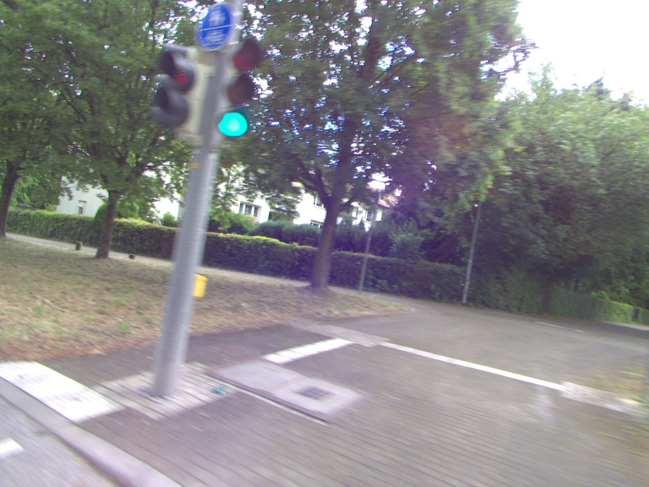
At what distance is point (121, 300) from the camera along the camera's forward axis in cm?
681

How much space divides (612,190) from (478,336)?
42.6ft

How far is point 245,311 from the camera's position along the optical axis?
304 inches

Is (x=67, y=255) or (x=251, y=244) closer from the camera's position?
(x=67, y=255)

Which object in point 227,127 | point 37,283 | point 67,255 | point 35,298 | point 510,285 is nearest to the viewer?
point 227,127

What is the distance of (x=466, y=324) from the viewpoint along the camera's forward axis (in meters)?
10.0

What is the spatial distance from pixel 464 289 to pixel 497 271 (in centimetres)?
147

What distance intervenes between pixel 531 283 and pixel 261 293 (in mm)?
13311

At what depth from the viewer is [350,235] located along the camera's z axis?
17.9 meters

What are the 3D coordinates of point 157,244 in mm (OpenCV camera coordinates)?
(-8073, 51, 19791)

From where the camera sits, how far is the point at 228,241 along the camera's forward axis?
18.5 meters

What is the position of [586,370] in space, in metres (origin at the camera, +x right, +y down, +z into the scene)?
(4.36, 2.03, 6.46)

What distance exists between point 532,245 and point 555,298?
8222 mm

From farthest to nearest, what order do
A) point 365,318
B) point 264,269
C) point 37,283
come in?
point 264,269, point 365,318, point 37,283

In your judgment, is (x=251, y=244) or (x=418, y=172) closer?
(x=418, y=172)

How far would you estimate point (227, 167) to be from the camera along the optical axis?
7536 millimetres

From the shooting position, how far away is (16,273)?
26.5 ft

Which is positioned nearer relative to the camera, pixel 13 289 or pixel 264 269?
pixel 13 289

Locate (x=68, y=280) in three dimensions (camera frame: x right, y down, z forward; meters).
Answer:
(-5.01, 0.70, 8.03)

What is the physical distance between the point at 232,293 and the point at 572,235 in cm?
1345

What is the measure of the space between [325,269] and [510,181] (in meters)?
7.80

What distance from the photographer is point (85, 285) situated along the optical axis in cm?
780

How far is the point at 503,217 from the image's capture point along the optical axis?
15.5 metres
